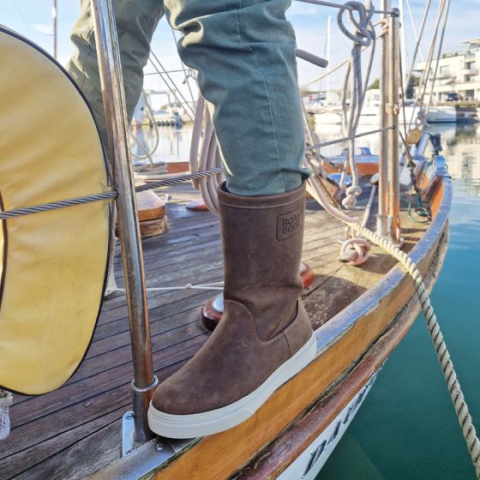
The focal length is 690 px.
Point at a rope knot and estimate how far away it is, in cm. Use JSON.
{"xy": [355, 250], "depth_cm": 161.0}
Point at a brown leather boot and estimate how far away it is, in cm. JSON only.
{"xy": [246, 321], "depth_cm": 93.1}
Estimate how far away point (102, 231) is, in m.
0.861
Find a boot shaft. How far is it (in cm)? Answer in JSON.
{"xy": [263, 254], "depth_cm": 92.3}
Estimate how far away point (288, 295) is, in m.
0.957
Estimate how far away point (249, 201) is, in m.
0.905
